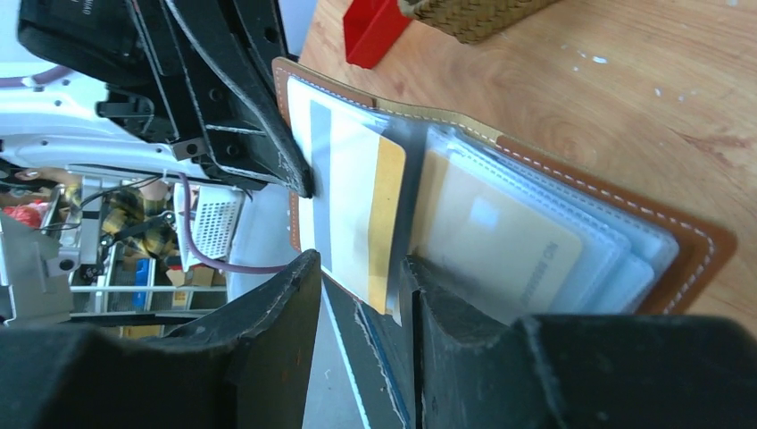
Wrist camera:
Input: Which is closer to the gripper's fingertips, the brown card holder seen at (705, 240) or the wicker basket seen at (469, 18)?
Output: brown card holder
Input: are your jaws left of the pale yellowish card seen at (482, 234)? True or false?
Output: true
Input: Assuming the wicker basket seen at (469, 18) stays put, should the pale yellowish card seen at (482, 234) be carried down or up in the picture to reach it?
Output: up
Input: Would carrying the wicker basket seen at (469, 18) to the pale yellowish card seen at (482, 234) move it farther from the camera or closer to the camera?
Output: closer
